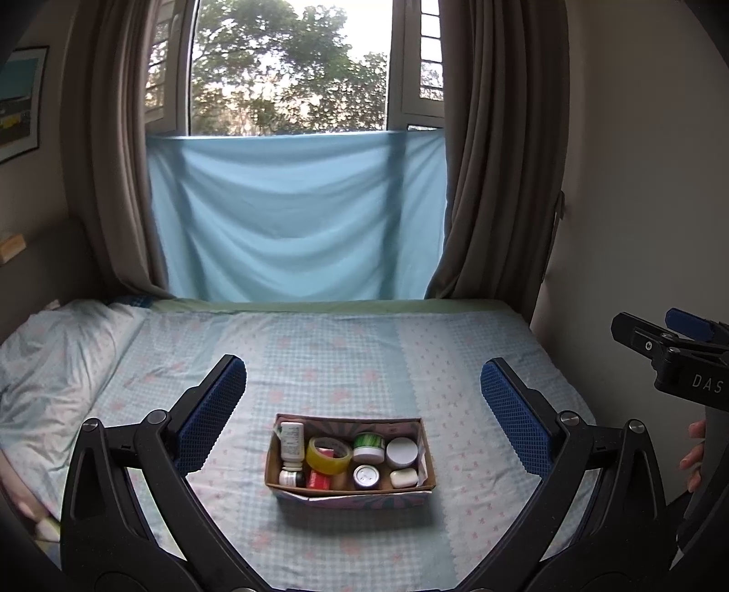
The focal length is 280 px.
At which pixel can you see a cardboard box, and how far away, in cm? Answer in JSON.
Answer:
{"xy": [291, 487], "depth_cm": 38.7}

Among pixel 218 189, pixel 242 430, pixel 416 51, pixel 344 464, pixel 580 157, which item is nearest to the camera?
pixel 344 464

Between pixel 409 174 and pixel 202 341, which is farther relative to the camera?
pixel 409 174

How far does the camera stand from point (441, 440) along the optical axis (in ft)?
1.897

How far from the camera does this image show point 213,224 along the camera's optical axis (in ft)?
3.548

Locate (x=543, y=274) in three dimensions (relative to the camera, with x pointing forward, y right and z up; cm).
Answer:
(100.7, 75.2, 1.5)

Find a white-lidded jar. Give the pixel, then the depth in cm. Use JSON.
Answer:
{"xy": [402, 453], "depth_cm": 51.6}

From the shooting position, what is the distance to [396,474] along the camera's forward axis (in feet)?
1.610

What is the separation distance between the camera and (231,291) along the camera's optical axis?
4.080 feet

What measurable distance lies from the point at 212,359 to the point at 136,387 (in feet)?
0.947

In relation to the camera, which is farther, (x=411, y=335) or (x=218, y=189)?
(x=218, y=189)

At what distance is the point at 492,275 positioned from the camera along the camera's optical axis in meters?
1.083

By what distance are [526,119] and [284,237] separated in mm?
1070

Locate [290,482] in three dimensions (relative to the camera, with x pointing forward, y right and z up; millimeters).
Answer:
(428, -145, -401)

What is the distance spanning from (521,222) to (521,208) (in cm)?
6.1

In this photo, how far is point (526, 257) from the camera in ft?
3.392

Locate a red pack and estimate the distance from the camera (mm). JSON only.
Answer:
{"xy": [319, 479], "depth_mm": 454}

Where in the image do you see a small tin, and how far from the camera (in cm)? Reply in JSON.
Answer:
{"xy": [366, 477], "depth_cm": 46.9}

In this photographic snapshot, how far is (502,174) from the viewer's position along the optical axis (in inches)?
33.93

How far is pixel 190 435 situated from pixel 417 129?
1149 millimetres

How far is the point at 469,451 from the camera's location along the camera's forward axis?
544mm

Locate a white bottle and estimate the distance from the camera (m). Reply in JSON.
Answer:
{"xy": [291, 441], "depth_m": 0.483}

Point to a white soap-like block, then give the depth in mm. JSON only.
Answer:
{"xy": [404, 478], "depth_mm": 482}
